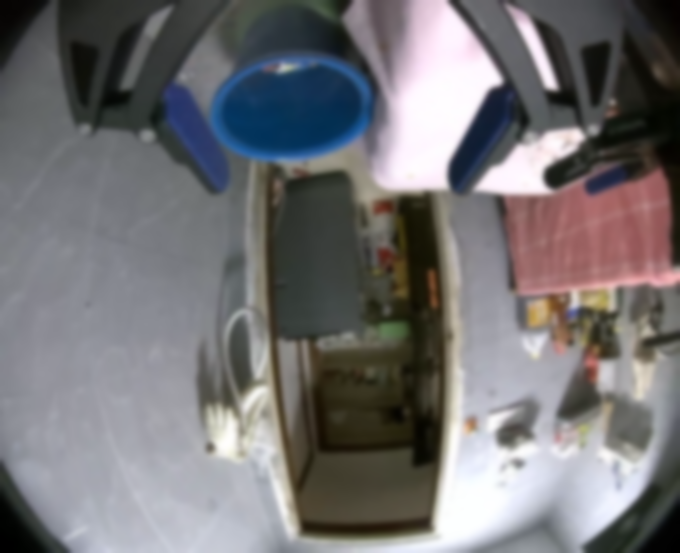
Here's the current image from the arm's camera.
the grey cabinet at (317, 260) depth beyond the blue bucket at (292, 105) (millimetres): 805
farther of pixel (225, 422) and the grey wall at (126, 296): pixel (225, 422)
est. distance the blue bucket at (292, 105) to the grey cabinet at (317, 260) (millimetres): 868
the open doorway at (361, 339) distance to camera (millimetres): 2107
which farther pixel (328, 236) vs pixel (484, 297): pixel (328, 236)
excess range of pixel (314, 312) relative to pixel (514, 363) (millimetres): 483
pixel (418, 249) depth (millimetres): 1722
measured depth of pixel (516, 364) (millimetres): 795
